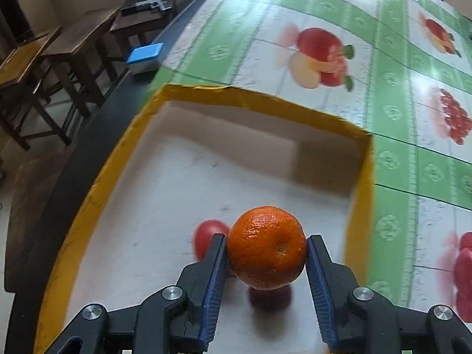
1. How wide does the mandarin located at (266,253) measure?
3.3 centimeters.
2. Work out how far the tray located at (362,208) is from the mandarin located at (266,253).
10.5 centimeters.
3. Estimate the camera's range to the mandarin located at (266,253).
10.3 centimeters.
